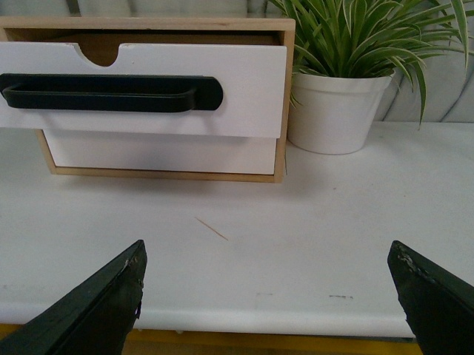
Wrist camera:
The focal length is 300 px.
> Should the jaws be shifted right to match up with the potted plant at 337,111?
Yep.
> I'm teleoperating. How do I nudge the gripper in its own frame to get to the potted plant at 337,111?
Right by 0.148 m / down by 0.067 m / forward by 0.381 m.
